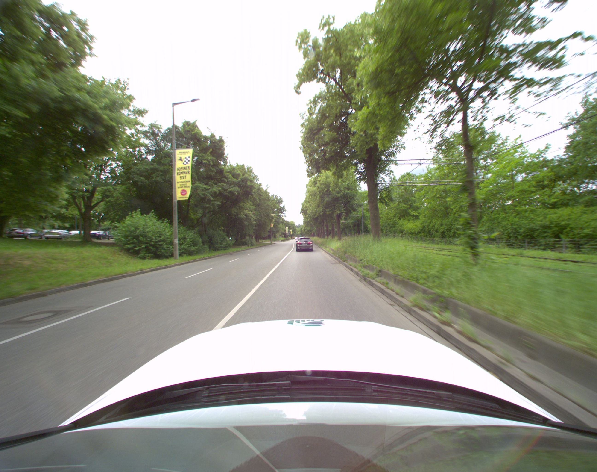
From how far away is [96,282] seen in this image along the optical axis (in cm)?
855

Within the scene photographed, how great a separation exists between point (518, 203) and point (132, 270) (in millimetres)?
31749

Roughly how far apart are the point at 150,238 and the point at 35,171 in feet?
26.5

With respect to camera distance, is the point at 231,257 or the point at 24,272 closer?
the point at 24,272

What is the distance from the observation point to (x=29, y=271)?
8.97m

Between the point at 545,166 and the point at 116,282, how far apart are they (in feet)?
116

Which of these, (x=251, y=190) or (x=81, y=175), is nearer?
(x=81, y=175)

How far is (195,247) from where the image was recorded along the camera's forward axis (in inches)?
771

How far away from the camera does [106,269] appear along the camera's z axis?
11.2 meters

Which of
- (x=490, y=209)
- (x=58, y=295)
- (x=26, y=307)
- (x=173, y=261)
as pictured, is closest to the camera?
(x=26, y=307)

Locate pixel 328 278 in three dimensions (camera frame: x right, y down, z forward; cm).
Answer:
(95, 157, 818)

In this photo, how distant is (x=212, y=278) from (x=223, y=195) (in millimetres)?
15123

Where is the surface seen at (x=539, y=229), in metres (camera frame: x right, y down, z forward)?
(18.50, -0.40, 17.42)

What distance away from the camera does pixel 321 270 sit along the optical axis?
9.94 meters

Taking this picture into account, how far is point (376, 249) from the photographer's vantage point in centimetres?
946

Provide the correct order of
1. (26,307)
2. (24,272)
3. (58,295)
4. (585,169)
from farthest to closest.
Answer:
(585,169) > (24,272) > (58,295) > (26,307)

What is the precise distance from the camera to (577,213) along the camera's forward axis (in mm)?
14838

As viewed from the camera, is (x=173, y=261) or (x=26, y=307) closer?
(x=26, y=307)

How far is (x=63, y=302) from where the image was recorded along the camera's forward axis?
19.6ft

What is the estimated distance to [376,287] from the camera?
21.2ft

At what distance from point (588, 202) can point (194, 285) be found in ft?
97.9

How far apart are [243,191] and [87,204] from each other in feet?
46.6

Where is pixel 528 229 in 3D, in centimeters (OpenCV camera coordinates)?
(1841, -39, 1826)
